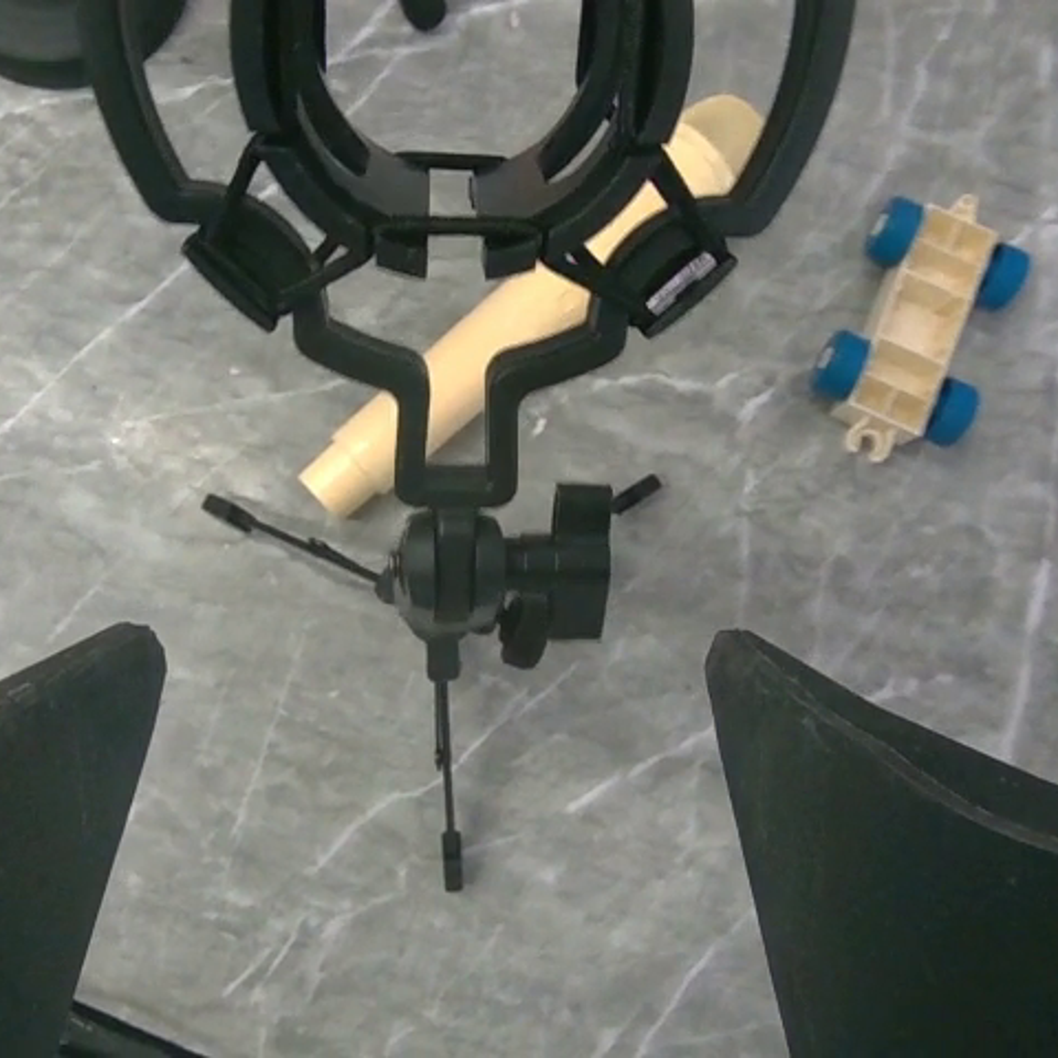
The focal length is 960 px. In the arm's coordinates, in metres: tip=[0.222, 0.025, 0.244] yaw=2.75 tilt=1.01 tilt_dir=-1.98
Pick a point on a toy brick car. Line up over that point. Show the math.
Toy brick car: pixel (957, 270)
Spot straight below the gripper: (440, 656)
Offset right in the image ≈ 0.212 m
Offset up in the image ≈ 0.158 m
Image right, in the arm's axes = (cos(yaw), sin(yaw)) = (cos(2.75), sin(2.75)) = (-0.924, 0.382)
Image up, in the arm's axes = (-sin(yaw), cos(yaw)) = (-0.382, -0.924)
Move = offset right · image right + offset up · image up = 0.212 · (-0.924, 0.382) + 0.158 · (-0.382, -0.924) = (-0.256, -0.065) m
Target = tip + move = (0.222, 0.025) + (-0.256, -0.065) = (-0.034, -0.040) m
Distance to move = √((-0.256)² + (-0.065)²) = 0.264 m
Lined up already (within 0.02 m)? 0.264 ≥ 0.02, so no
